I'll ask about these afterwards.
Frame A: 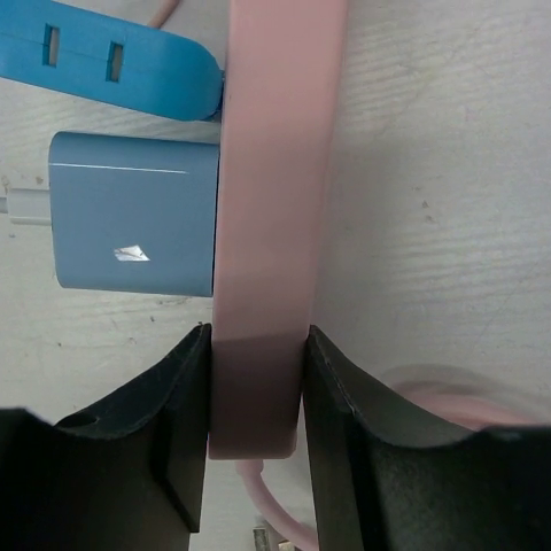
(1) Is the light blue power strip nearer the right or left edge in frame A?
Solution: left
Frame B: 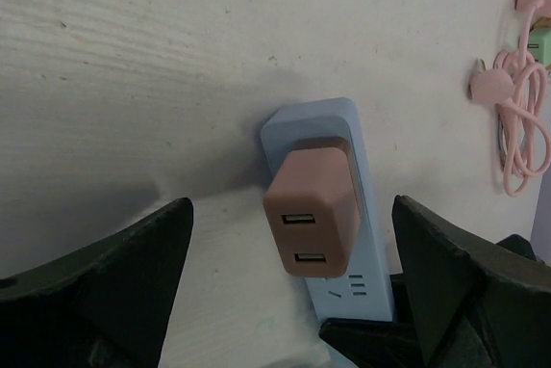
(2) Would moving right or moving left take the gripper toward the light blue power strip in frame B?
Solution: right
